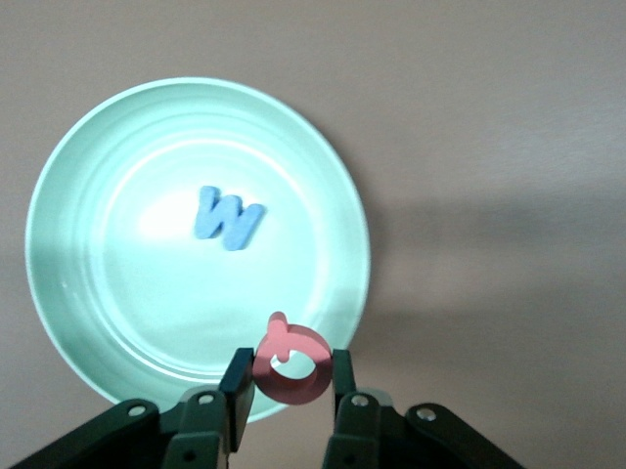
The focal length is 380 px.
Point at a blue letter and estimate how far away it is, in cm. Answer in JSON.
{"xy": [222, 215], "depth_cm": 22.4}
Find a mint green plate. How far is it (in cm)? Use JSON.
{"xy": [149, 307], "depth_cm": 23.9}
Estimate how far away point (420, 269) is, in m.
0.228
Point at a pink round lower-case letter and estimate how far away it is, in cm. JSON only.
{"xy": [284, 337], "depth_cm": 14.6}
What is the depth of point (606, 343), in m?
0.222
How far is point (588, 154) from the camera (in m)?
0.215
